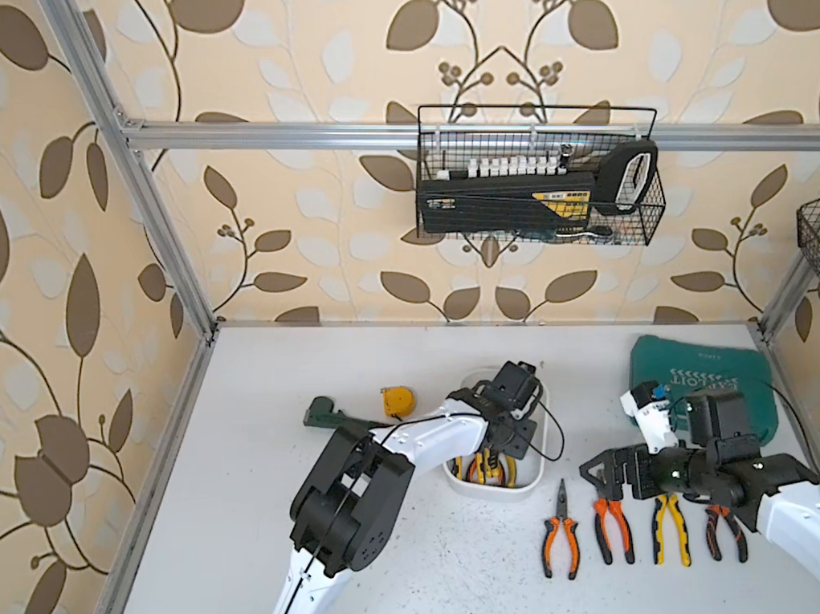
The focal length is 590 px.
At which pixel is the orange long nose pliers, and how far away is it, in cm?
(552, 523), 93.5 cm
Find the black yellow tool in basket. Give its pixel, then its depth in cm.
(577, 189), 82.3 cm
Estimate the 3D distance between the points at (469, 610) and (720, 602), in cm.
37.2
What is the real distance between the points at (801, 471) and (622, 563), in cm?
37.1
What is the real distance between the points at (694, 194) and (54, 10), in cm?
99.8
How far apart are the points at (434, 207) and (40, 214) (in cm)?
52.7
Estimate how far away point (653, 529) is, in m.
0.934
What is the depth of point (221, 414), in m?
1.084
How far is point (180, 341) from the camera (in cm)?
118.3
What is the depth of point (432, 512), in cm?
96.6
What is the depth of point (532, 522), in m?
0.950
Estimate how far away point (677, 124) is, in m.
0.933
